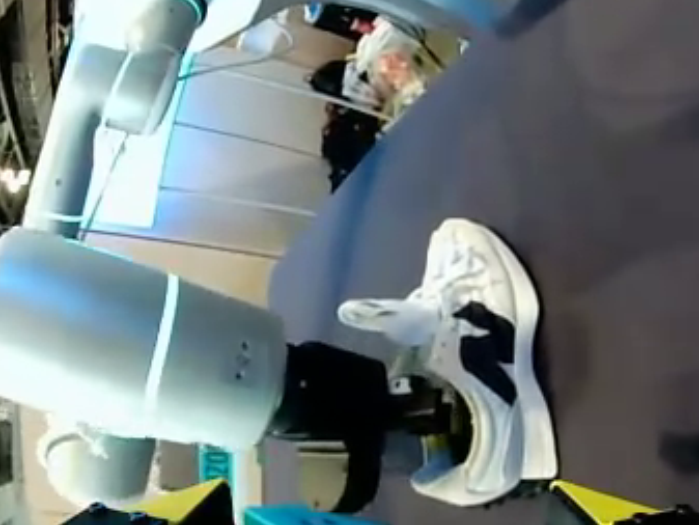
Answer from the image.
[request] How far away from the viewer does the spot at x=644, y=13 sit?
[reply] About 0.305 meters.
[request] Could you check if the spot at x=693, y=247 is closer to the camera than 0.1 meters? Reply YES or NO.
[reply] NO
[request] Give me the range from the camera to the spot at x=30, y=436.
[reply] About 1.791 meters.
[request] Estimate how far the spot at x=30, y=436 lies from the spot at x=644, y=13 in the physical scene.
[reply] About 2.772 meters apart.
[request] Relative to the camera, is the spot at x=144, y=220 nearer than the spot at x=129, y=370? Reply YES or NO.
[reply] NO
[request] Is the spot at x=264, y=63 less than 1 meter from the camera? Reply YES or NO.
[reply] NO
